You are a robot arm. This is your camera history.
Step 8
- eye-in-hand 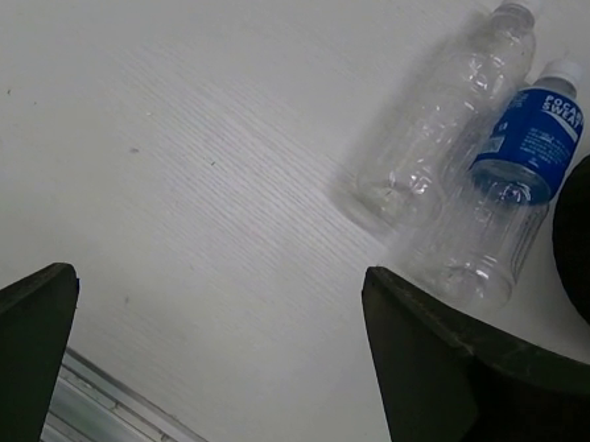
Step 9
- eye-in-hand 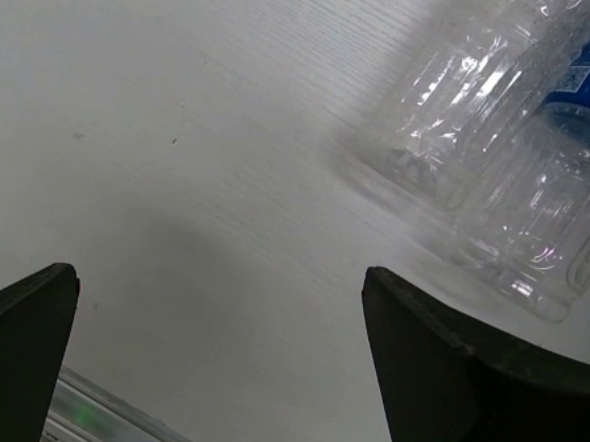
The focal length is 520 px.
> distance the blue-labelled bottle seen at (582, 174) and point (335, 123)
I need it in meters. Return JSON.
{"result_m": 0.139}
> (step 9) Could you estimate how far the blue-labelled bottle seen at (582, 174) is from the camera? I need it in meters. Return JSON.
{"result_m": 0.305}
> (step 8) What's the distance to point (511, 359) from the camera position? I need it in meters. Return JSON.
{"result_m": 0.085}
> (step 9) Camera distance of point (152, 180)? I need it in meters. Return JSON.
{"result_m": 0.297}
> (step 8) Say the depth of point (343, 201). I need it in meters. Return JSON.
{"result_m": 0.399}
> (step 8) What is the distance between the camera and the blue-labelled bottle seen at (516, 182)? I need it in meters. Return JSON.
{"result_m": 0.401}
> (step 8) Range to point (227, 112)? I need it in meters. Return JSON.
{"result_m": 0.378}
